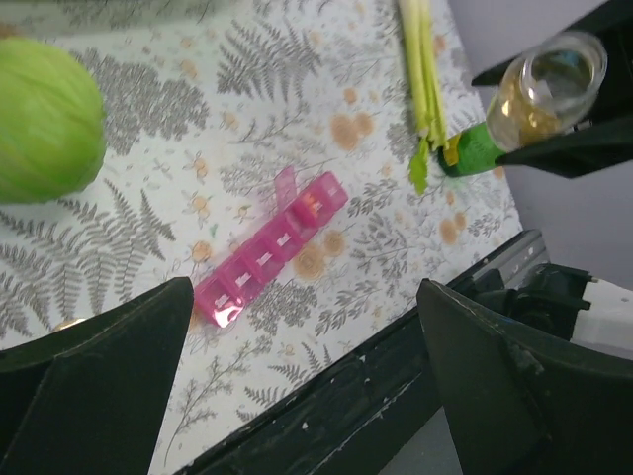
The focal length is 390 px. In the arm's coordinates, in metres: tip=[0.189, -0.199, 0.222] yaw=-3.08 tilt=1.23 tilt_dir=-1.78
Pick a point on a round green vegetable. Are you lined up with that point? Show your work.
Round green vegetable: pixel (51, 103)
Where the gripper would land, going straight down: (149, 316)
Gap right in the picture ≈ -0.090 m
Gap up in the picture ≈ 0.104 m
Picture right, in the arm's axes = (cos(yaw), sin(yaw)) = (cos(-3.08), sin(-3.08)) = (-0.998, -0.062)
Picture up, in the arm's axes = (-sin(yaw), cos(yaw)) = (0.062, -0.998)
Move = gap right × picture right + gap up × picture up = -0.090 × (-0.998, -0.062) + 0.104 × (0.062, -0.998) = (0.096, -0.098) m
New position = tip + move = (0.189, -0.199) + (0.096, -0.098) = (0.285, -0.297) m
Length of the move = √(0.096² + (-0.098)²) = 0.137 m
Lined up (within 0.02 m)? 0.137 ≥ 0.02, so no
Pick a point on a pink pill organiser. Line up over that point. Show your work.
Pink pill organiser: pixel (238, 281)
Where the gripper would land, going straight down: (149, 316)
Gap right in the picture ≈ 0.063 m
Gap up in the picture ≈ 0.031 m
Picture right, in the arm's axes = (cos(yaw), sin(yaw)) = (cos(-3.08), sin(-3.08)) = (-0.998, -0.062)
Picture up, in the arm's axes = (-sin(yaw), cos(yaw)) = (0.062, -0.998)
Move = gap right × picture right + gap up × picture up = 0.063 × (-0.998, -0.062) + 0.031 × (0.062, -0.998) = (-0.061, -0.035) m
New position = tip + move = (0.189, -0.199) + (-0.061, -0.035) = (0.128, -0.234) m
Length of the move = √((-0.061)² + (-0.035)²) = 0.070 m
Lined up before the move (within 0.02 m)? 0.070 ≥ 0.02, so no
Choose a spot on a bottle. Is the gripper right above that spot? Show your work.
Bottle: pixel (550, 86)
Where the gripper would land, going straight down: (149, 316)
Gap right in the picture ≈ 0.133 m
Gap up in the picture ≈ 0.120 m
Picture right, in the arm's axes = (cos(yaw), sin(yaw)) = (cos(-3.08), sin(-3.08)) = (-0.998, -0.062)
Picture up, in the arm's axes = (-sin(yaw), cos(yaw)) = (0.062, -0.998)
Move = gap right × picture right + gap up × picture up = 0.133 × (-0.998, -0.062) + 0.120 × (0.062, -0.998) = (-0.125, -0.128) m
New position = tip + move = (0.189, -0.199) + (-0.125, -0.128) = (0.064, -0.327) m
Length of the move = √((-0.125)² + (-0.128)²) = 0.179 m
Lined up (within 0.02 m)? 0.179 ≥ 0.02, so no
